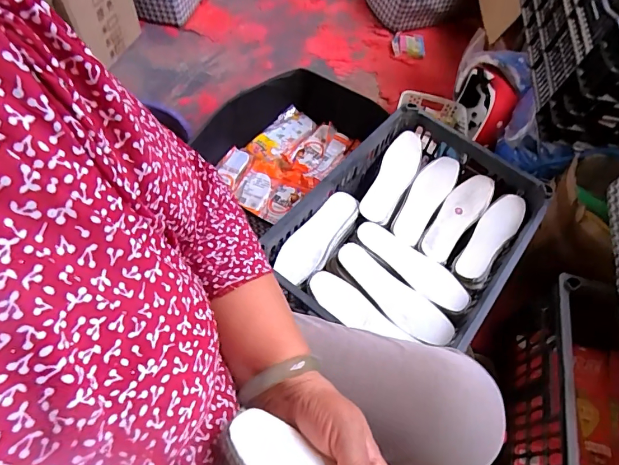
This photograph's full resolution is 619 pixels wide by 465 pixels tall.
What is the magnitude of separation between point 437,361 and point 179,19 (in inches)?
55.48

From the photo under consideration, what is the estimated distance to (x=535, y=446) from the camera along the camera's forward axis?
0.652 meters

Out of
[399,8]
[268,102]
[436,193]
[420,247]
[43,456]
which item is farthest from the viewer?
[399,8]

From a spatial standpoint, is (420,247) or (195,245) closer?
(195,245)

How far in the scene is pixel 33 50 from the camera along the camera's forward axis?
18.7 cm

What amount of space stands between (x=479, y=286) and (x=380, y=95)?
2.513ft

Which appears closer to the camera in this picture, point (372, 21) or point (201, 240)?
point (201, 240)

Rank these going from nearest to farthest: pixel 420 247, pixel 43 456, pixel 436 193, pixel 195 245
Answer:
1. pixel 43 456
2. pixel 195 245
3. pixel 420 247
4. pixel 436 193

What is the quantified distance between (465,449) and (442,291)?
366 millimetres

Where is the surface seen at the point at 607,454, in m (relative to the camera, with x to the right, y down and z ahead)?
(0.536, 0.398, 0.714)

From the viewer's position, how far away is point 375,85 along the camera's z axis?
49.72 inches

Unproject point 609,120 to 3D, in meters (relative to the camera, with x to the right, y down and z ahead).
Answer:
(0.561, -0.209, 0.764)

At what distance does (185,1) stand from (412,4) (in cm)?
75.1

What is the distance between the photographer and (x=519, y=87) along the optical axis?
1082 millimetres

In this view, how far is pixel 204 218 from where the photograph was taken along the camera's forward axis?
0.361m

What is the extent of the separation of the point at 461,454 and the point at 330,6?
1.564 meters

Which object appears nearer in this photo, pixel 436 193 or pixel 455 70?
pixel 436 193

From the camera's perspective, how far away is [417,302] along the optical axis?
0.679m

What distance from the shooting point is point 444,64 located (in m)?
1.333

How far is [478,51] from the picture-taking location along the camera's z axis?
1.125 m

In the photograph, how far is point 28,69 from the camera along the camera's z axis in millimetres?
187

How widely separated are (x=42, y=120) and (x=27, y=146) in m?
0.015

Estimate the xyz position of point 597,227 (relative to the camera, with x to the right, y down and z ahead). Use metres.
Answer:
(0.525, -0.009, 0.737)
